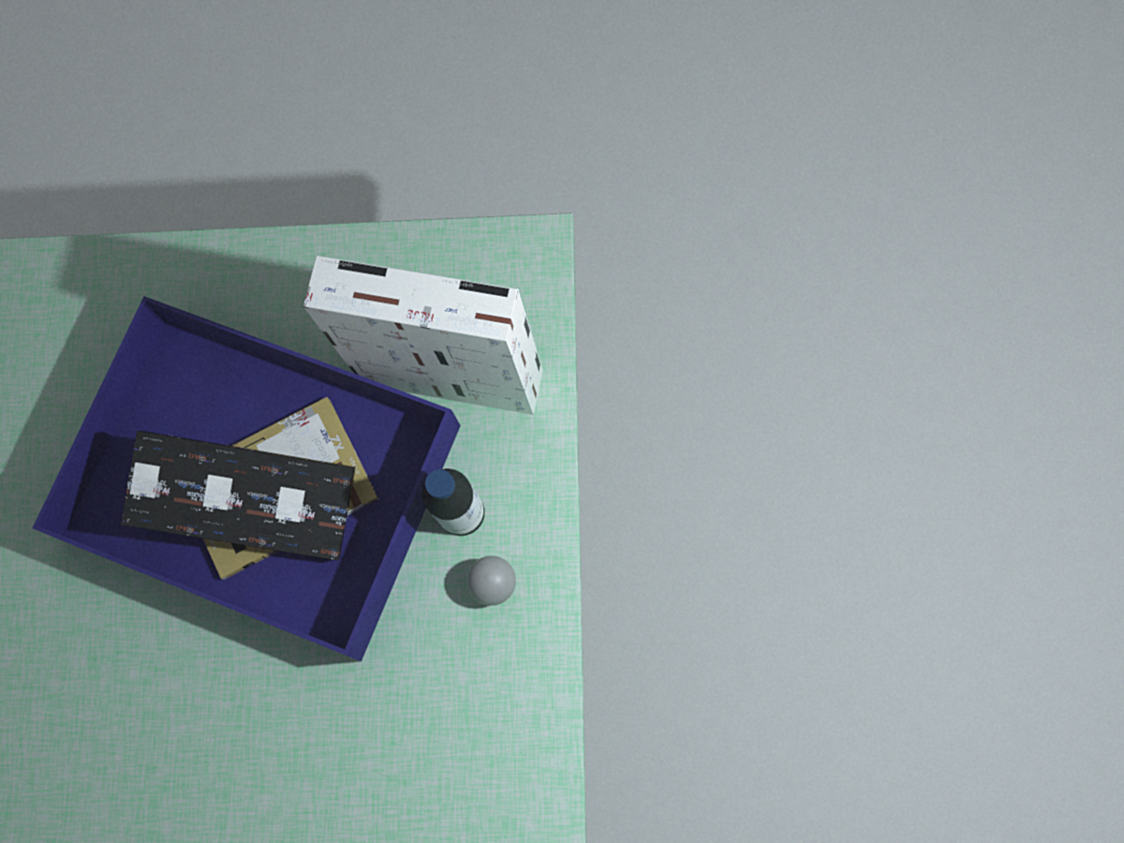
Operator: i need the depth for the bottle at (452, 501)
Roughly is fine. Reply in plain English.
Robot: The depth is 5 ft.
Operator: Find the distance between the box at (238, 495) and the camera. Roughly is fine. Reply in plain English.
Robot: It's about 5 ft away.
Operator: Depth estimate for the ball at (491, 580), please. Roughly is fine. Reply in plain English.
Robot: 5 ft from the camera.
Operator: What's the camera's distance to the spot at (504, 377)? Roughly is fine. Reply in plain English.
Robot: That's 5 ft.
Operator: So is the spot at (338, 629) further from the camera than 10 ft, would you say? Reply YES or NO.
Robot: NO.
